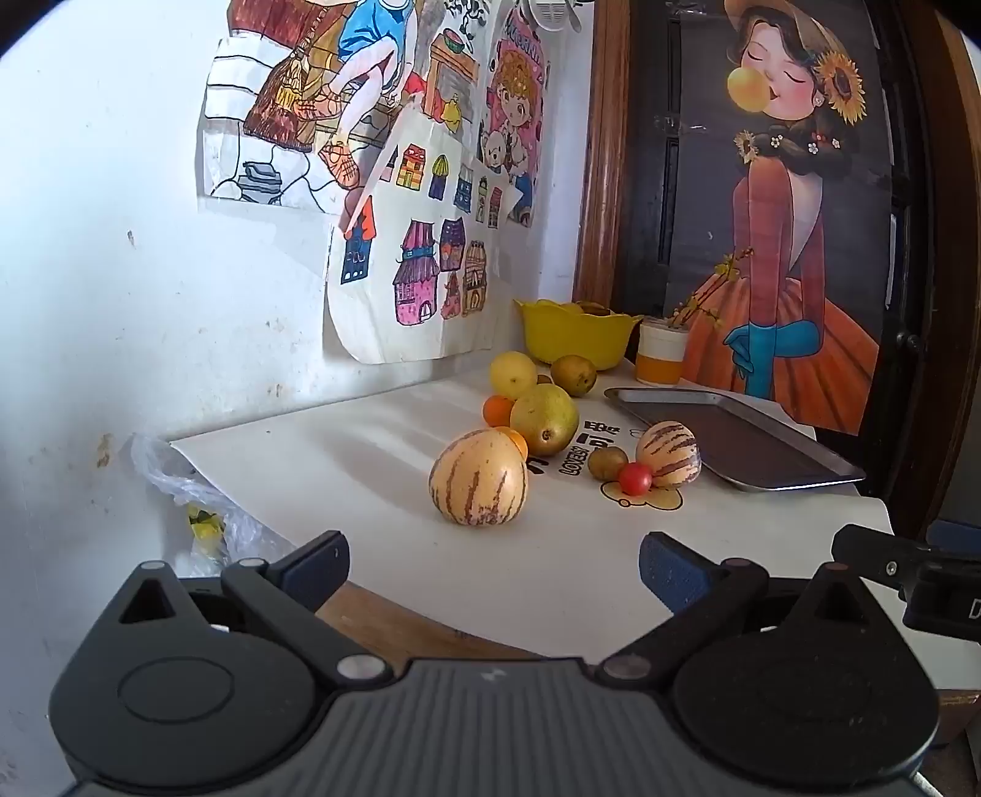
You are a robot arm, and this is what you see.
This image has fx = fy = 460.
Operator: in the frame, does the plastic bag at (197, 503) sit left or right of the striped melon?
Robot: left
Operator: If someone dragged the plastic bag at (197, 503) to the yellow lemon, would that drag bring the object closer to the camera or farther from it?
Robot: farther
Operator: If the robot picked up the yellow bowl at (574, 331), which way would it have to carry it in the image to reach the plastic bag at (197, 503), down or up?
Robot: down
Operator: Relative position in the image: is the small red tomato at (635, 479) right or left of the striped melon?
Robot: right
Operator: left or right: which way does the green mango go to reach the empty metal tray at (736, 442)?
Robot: right
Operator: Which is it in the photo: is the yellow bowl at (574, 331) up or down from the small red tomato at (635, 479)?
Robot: up
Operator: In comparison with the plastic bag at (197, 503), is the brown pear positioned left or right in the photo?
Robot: right
